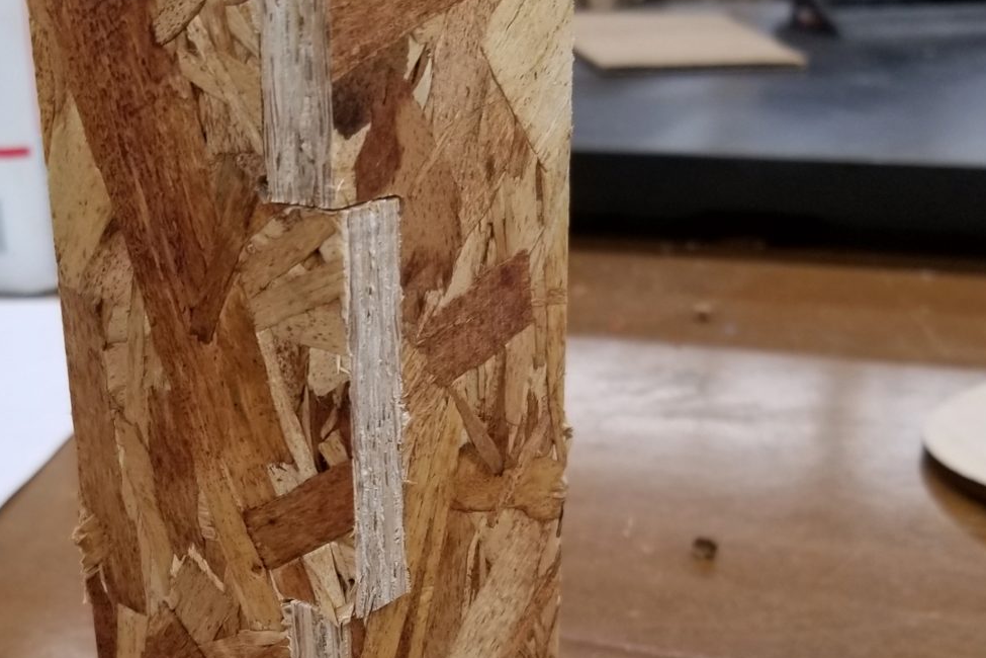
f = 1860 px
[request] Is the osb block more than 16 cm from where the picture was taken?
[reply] yes
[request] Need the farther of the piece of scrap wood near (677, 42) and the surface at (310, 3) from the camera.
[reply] Ranking the piece of scrap wood near (677, 42) and the surface at (310, 3) by depth, the farther comes out as the piece of scrap wood near (677, 42).
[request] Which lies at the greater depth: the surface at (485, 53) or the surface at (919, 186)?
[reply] As for the surface at (485, 53) and the surface at (919, 186), the farther away is the surface at (919, 186).
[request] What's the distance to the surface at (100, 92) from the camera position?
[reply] The camera is separated from the surface at (100, 92) by 35.9 cm.
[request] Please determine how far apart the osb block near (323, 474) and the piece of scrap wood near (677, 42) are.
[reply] The distance separating the osb block near (323, 474) and the piece of scrap wood near (677, 42) is roughly 80.4 cm.
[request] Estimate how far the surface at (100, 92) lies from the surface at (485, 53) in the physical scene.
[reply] In the real scene, the surface at (485, 53) and the surface at (100, 92) are separated by 7.4 cm, point to point.
